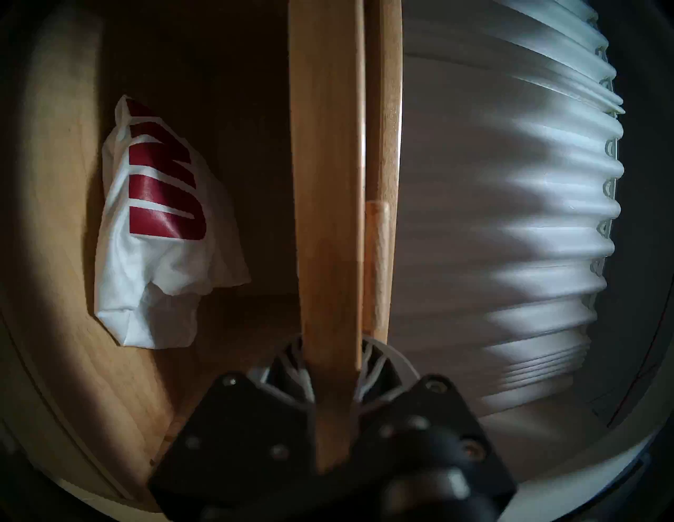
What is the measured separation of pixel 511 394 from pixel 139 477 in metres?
1.907

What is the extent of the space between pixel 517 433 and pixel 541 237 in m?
1.222

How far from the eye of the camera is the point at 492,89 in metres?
0.907

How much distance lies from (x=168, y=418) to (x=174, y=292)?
0.131m

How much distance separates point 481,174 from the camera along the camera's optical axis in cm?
102.4

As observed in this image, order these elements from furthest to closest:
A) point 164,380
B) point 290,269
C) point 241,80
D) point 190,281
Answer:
point 290,269 > point 241,80 > point 164,380 > point 190,281

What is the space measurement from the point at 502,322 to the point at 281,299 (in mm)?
1298

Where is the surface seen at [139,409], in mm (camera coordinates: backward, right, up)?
(-176, -157, -121)

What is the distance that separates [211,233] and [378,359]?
0.165 meters

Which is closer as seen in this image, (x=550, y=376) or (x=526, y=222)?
(x=526, y=222)

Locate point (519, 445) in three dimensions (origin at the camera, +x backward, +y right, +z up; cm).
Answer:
(-126.1, 112.6, -112.8)

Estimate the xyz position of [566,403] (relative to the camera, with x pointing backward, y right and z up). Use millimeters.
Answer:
(-1436, 1652, -1021)

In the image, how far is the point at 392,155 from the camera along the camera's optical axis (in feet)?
0.502

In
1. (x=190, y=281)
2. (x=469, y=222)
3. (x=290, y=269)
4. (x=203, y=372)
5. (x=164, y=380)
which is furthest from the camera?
(x=469, y=222)

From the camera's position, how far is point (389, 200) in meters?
0.163

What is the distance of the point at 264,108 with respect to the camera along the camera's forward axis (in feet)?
1.231

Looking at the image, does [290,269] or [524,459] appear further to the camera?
[524,459]

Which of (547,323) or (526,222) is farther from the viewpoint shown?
(547,323)

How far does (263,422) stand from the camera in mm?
63

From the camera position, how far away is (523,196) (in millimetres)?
1071

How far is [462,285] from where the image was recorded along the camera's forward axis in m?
1.167

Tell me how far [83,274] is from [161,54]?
22.4cm

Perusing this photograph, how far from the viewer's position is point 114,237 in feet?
0.455
